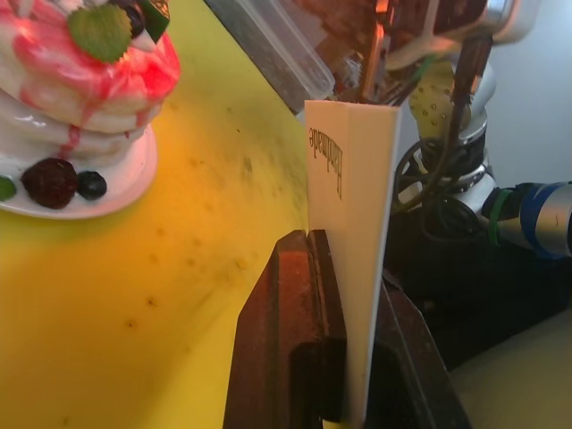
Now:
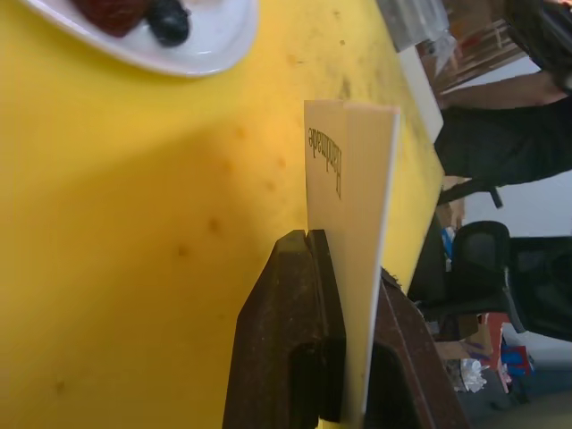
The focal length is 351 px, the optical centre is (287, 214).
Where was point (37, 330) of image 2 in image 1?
[46, 392]
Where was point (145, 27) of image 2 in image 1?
[77, 196]
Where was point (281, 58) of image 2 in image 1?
[185, 165]
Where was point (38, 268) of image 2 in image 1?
[40, 356]
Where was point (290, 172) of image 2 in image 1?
[206, 247]
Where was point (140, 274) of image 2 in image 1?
[104, 346]
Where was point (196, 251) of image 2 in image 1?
[139, 322]
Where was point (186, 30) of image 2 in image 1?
[105, 186]
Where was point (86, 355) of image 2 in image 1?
[77, 401]
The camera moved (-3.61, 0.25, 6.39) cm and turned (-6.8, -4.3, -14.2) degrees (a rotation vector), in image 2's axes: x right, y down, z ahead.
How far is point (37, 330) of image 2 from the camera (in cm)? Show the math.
In image 1: (46, 392)
Lens distortion: small
Corrected for the turn = (46, 392) rotated by (6.8, 4.3, 14.2) degrees = (64, 281)
Parallax in y = 281 − 330 = -49 px
Pixels from centre = 281 − 214 = 67 px
Depth = (focal length × move down − pixels from centre × move ahead) ÷ parallax = (351 × 0.25 − 67 × 6.39) ÷ (-49) = (87.75 − 428.13) ÷ (-49) = -340.38 ÷ (-49) = 6.9 cm
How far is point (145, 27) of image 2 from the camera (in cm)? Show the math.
In image 1: (77, 196)
Lens distortion: small
Corrected for the turn = (77, 196) rotated by (6.8, 4.3, 14.2) degrees = (123, 109)
Parallax in y = 109 − 27 = 82 px
Pixels from centre = 109 − 214 = -105 px
Depth = (focal length × move down − pixels from centre × move ahead) ÷ parallax = (351 × 0.25 − (-105) × 6.39) ÷ 82 = (87.75 − (-670.95)) ÷ 82 = 758.7 ÷ 82 = 9.3 cm
